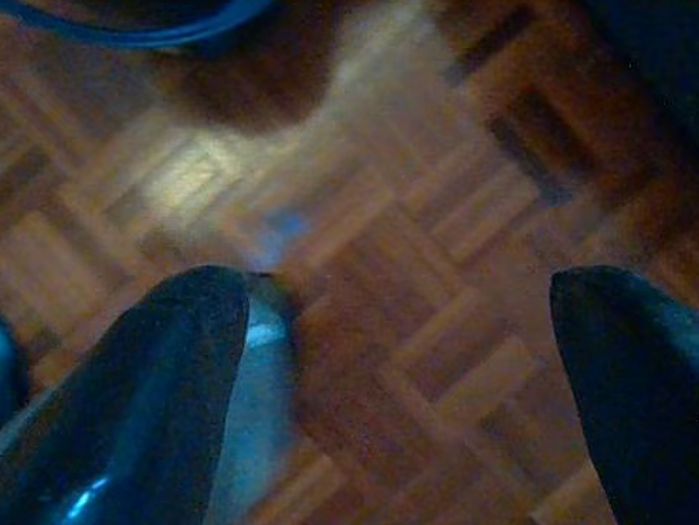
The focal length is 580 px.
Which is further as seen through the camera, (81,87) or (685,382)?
(81,87)

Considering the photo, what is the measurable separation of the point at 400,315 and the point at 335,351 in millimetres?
83

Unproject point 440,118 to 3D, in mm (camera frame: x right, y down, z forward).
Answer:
(100, -159, 619)

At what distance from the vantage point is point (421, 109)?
0.618 meters

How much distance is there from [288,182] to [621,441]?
569mm

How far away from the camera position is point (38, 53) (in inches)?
24.16

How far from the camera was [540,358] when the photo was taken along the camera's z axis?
64.3 cm

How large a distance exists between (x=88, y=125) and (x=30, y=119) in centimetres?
6.1

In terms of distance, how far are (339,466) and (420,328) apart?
18.2cm

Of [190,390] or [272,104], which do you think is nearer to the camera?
[190,390]

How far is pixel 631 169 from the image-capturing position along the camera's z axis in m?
0.627

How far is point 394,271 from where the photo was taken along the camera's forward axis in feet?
2.080

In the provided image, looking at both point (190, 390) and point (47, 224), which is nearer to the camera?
point (190, 390)

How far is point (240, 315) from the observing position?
10.0 cm

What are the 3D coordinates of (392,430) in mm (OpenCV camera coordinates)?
(49, 192, 652)

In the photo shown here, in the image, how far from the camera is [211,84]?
24.24 inches

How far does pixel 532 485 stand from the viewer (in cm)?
65.6

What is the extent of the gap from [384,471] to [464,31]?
0.502 m

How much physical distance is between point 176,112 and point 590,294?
60.1cm

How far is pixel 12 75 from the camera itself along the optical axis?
616 mm

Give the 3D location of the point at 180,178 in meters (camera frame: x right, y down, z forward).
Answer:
(-0.182, -0.092, 0.626)
